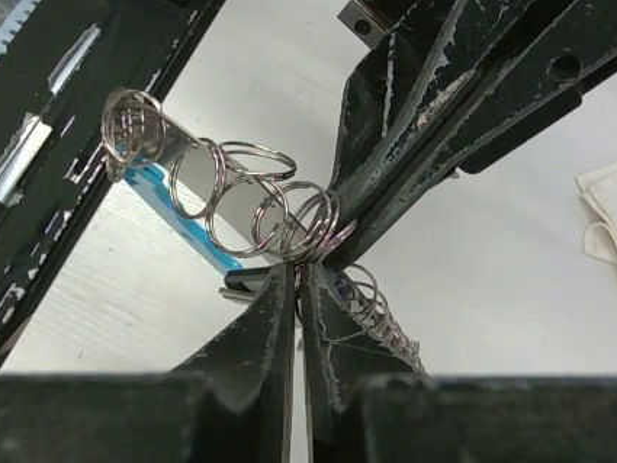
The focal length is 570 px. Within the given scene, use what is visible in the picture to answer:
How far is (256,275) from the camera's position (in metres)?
0.16

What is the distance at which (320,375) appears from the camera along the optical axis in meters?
0.08

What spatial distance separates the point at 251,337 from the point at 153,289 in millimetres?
367

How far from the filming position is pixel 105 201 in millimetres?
447

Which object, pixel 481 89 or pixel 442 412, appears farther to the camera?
pixel 481 89

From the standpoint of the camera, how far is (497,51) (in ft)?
0.48

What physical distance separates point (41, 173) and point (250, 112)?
0.18 m

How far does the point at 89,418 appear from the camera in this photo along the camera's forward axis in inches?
1.32

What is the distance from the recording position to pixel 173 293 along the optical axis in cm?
44.6

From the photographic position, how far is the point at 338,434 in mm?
47

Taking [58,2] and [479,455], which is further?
[58,2]

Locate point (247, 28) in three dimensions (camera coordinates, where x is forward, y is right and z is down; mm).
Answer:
(516, -56, -188)

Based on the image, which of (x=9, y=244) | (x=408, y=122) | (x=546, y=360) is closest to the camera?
(x=408, y=122)

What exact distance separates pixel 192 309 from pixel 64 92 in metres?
0.20

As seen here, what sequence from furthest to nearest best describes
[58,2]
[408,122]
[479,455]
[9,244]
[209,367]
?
[58,2]
[9,244]
[408,122]
[209,367]
[479,455]

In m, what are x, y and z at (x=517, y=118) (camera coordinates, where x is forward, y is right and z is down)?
(0.149, 0.056, -0.030)

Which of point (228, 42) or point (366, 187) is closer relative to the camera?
point (366, 187)

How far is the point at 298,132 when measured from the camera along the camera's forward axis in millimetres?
505

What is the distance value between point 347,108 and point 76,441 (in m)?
0.17

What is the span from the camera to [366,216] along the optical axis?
149 millimetres

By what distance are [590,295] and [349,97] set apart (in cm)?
45.6

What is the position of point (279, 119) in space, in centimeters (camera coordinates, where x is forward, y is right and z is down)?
(50.3, -2.6, -10.0)

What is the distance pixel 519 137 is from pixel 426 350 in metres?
0.35
